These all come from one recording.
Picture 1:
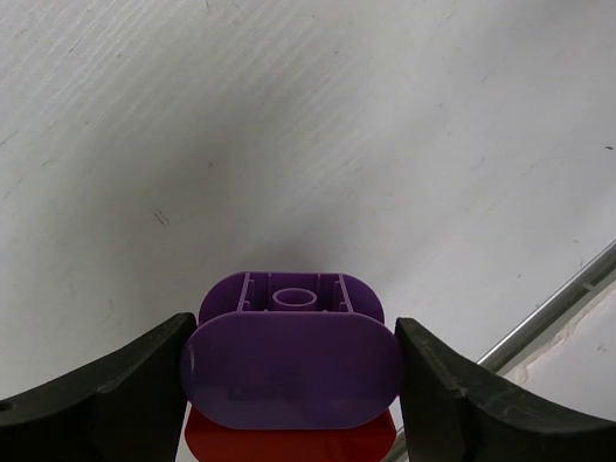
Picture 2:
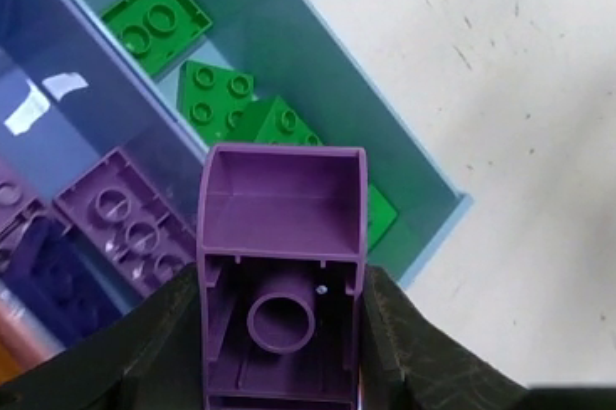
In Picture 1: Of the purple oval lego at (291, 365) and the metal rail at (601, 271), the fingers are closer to the purple oval lego.
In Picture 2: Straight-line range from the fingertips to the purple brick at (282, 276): 2 centimeters.
